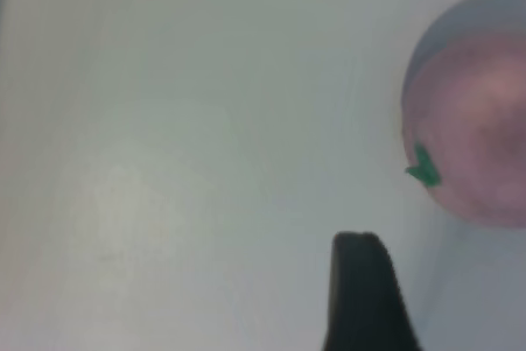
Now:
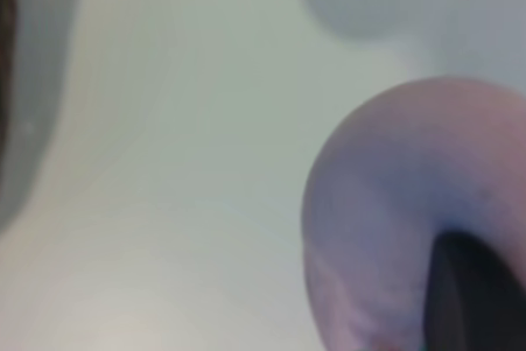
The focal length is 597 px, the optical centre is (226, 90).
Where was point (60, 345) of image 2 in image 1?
[207, 296]
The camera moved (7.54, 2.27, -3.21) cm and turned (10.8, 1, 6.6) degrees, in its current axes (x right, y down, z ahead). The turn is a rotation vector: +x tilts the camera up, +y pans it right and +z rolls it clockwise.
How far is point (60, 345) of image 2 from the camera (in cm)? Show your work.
Same point in image 1: (207, 296)
Lens distortion: small
With the camera's turn undone = (207, 296) rotated by (-10.8, -1, -6.6) degrees = (227, 434)
Shift in x = 227 - 60 = 167 px
Pixels from centre = 227 - 226 = 1 px
Depth = (focal length * move right - pixels from centre * move ahead) / shift = (597 * 7.54 - 1 * (-3.21)) / 167 = (4501.38 - (-3.21)) / 167 = 4504.59 / 167 = 27.0 cm
